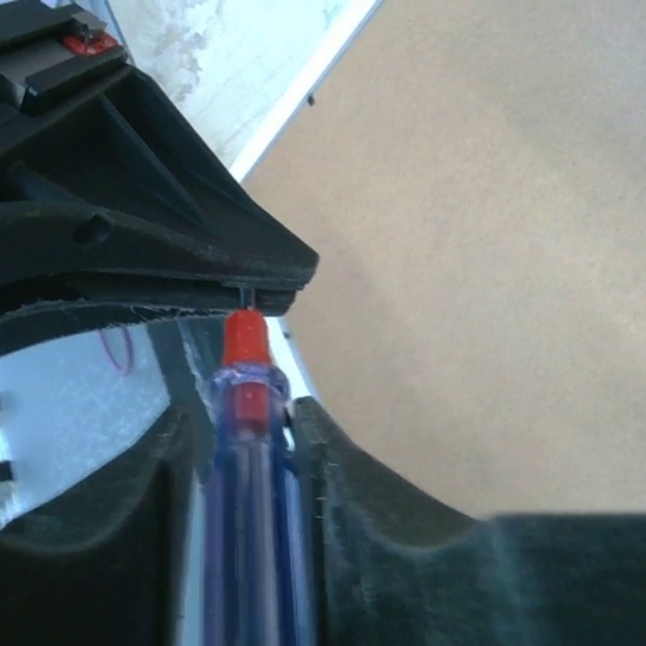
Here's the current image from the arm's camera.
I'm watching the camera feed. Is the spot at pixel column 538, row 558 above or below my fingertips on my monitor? In the photo, the spot at pixel column 538, row 558 is below the fingertips.
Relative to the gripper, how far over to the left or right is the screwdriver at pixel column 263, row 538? To line the gripper up with the screwdriver at pixel column 263, row 538, it needs to move 0.4 centimeters to the right.
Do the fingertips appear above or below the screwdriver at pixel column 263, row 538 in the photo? The fingertips appear above the screwdriver at pixel column 263, row 538 in the photo.
